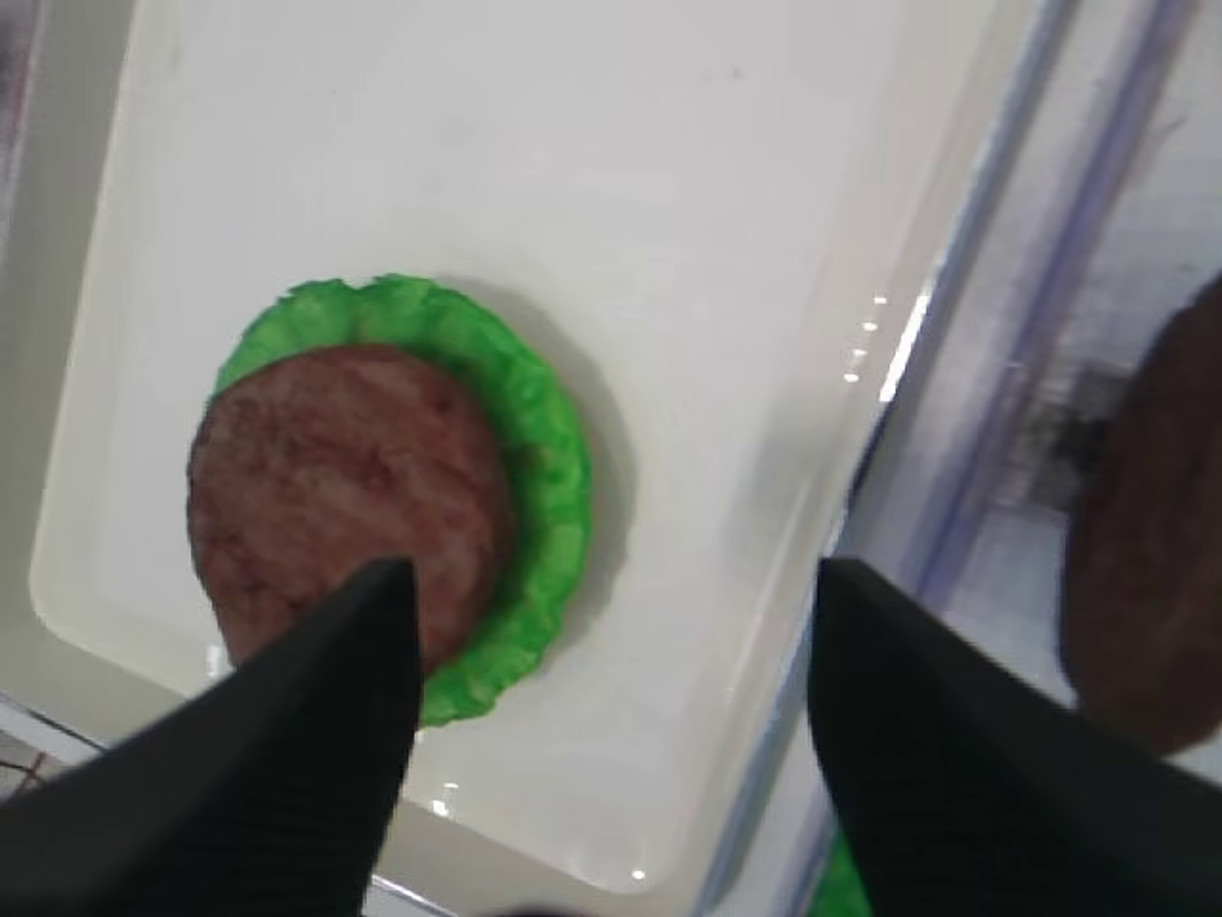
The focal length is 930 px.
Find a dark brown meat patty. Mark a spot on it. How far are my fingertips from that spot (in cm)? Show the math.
Where the fingertips would meet: at (612, 619), depth ≈ 12.2 cm
Dark brown meat patty: at (346, 457), depth ≈ 22.5 cm
Forward = object depth − fingertip depth = 22.5 − 12.2 = 10.3 cm
Right of the fingertips ≈ -6.4 cm
Down from the fingertips ≈ -1.8 cm
Straight-line distance = √(forward² + right² + down²) = √(10.3² + (-6.4)² + (-1.8)²) = 12.3 cm
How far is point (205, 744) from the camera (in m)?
0.07
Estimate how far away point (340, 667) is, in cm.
9.1
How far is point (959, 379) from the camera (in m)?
0.23
